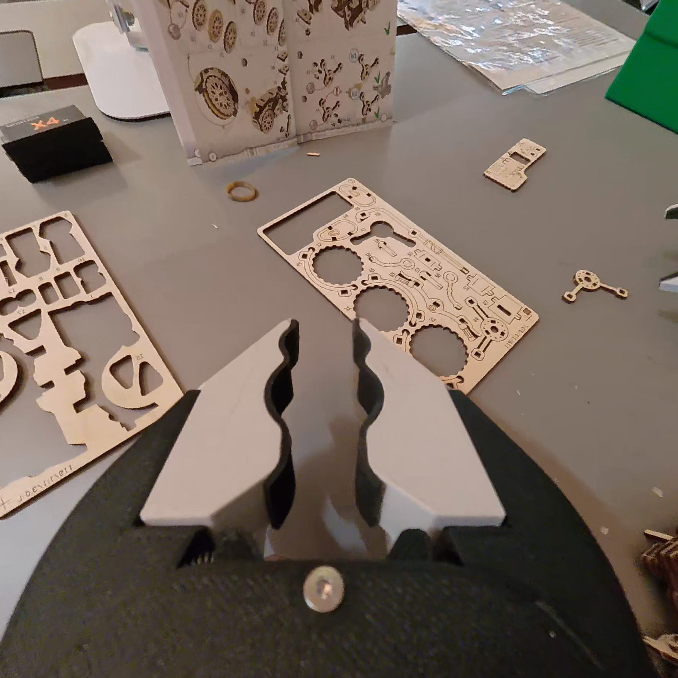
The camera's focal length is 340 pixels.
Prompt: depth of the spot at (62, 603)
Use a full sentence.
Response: The depth of the spot at (62, 603) is 4.9cm.

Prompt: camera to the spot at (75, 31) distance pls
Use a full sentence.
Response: In camera coordinates, the spot at (75, 31) has a depth of 34.4cm.

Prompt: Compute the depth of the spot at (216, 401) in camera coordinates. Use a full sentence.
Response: The spot at (216, 401) is at a depth of 8.8cm.

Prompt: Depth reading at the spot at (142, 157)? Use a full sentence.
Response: The z-distance from the camera to the spot at (142, 157) is 26.2cm.

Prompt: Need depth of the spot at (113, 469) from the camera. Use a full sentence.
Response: Seen from the camera, the spot at (113, 469) lies at a depth of 6.9cm.

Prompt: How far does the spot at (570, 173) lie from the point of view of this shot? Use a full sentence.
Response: The camera is separated from the spot at (570, 173) by 29.2cm.

